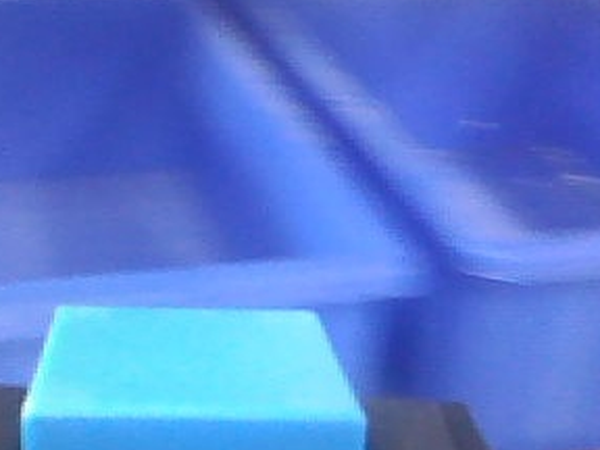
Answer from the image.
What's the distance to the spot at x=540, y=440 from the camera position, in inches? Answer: 24.6
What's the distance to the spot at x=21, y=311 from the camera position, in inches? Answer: 17.7
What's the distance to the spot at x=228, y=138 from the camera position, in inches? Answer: 31.5
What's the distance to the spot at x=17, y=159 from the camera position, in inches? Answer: 34.2
